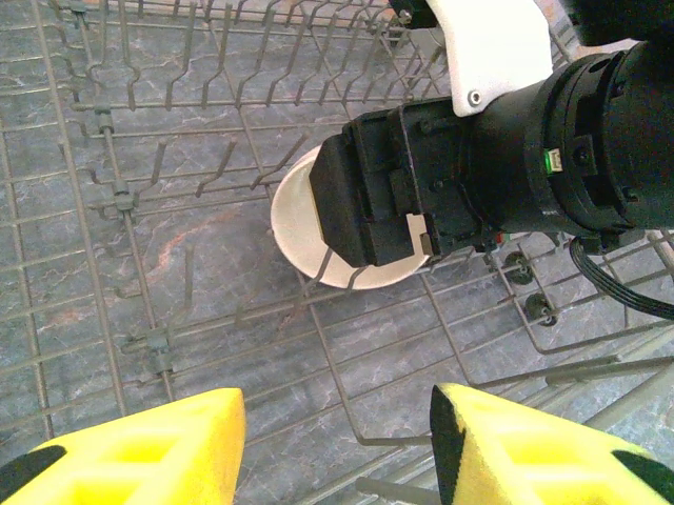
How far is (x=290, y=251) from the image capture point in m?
0.275

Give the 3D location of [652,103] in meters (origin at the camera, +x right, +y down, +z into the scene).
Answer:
(0.081, -0.038, 0.104)

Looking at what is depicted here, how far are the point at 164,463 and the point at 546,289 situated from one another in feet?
1.573

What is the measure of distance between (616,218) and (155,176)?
0.323 m

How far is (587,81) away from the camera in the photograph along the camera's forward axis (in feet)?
0.403

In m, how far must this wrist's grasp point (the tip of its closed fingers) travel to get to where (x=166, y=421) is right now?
0.037

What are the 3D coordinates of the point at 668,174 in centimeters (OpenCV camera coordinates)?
(8.6, -2.0, 10.5)

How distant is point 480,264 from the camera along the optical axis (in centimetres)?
43.7

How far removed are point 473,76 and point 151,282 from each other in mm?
257

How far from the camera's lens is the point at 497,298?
1.402ft

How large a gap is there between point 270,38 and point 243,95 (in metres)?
0.097

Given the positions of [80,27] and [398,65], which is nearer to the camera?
[80,27]

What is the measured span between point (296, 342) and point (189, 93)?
0.844ft

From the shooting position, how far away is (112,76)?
0.370m

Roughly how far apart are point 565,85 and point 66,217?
1.060ft

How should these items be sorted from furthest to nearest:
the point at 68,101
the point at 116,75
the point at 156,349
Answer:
1. the point at 116,75
2. the point at 68,101
3. the point at 156,349

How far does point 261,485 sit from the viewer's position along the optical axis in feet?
0.912

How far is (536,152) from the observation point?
133mm

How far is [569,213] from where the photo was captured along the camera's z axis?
13.5 centimetres

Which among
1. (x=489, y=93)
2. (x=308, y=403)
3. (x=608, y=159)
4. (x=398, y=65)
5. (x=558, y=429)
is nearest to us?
(x=558, y=429)

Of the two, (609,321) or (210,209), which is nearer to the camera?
(210,209)

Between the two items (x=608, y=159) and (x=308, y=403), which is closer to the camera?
(x=608, y=159)

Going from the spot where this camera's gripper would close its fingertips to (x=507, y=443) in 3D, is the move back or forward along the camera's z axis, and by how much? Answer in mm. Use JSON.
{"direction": "back", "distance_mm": 25}

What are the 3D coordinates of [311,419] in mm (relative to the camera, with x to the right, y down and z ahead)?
(-15, 124, 308)

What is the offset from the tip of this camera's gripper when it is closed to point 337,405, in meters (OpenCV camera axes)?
(0.003, 0.082, 0.223)

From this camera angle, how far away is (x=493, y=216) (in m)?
0.163

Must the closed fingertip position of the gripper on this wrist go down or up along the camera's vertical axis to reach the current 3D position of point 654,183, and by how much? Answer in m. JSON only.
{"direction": "up", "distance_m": 0.053}
